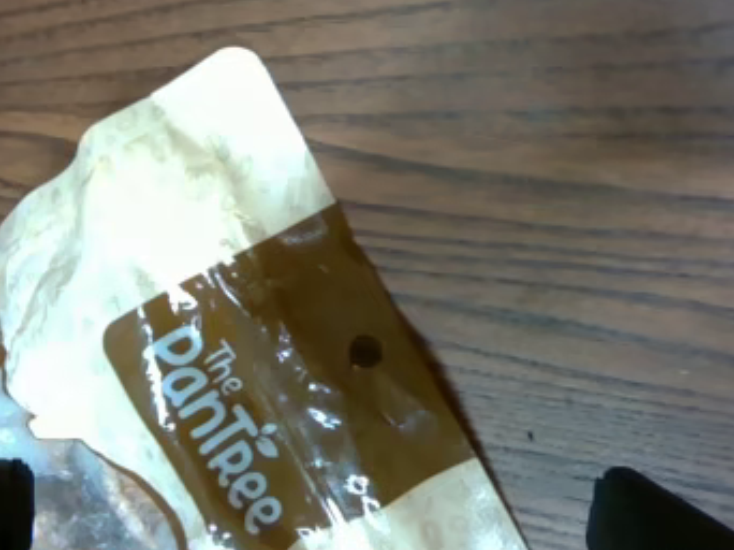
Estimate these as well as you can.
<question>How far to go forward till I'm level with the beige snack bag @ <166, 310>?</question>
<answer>Approximately 2.7 in.</answer>
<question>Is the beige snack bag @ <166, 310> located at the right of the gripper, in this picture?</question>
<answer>No.</answer>
